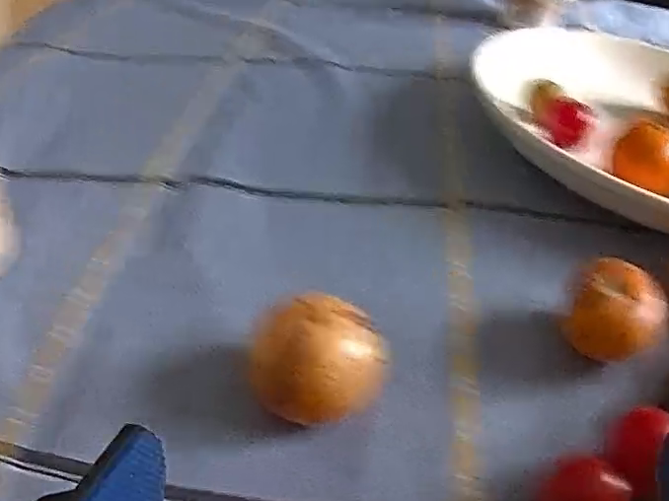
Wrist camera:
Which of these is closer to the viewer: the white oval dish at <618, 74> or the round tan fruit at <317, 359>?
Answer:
the round tan fruit
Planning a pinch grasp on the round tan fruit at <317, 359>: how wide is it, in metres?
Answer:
0.045 metres
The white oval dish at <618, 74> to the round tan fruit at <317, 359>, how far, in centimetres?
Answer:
36.8 centimetres
